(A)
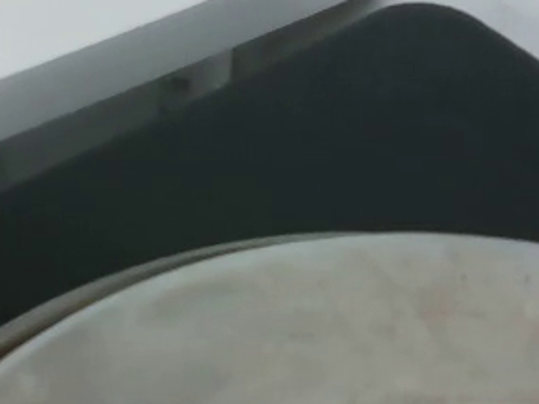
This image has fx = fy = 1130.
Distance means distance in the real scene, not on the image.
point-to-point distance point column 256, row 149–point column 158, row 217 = 4.1 cm
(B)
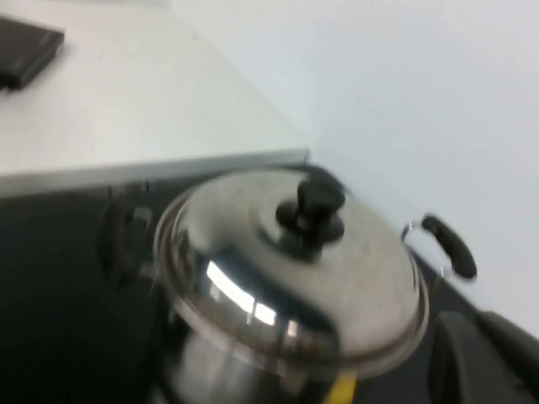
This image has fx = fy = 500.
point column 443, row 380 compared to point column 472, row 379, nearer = point column 472, row 379
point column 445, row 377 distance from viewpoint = 10.4 cm
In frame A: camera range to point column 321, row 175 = 33.7 cm
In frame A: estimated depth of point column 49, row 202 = 31.2 cm
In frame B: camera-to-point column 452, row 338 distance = 10.0 cm
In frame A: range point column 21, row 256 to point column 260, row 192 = 7.3 cm
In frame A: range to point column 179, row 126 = 34.0 cm
